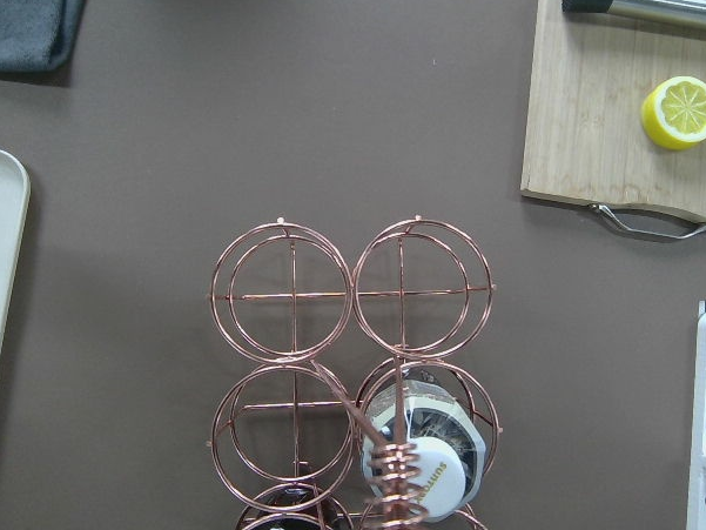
Operator: Estimate how far from the lens the point at column 495, row 183 is. A rough figure will do.
Robot: Around 477mm.
Operator: Quick sanity check: the point at column 196, row 263 more than 280mm out from the camera? Yes or no?
Robot: Yes.
Operator: Estimate the distance that separates the point at column 672, row 448 and the point at column 566, row 497. A rough figure will do.
Robot: Close to 100mm.
Operator: Could you estimate how far the point at column 537, row 488 is from the camera? A rough figure will do.
Robot: About 442mm.
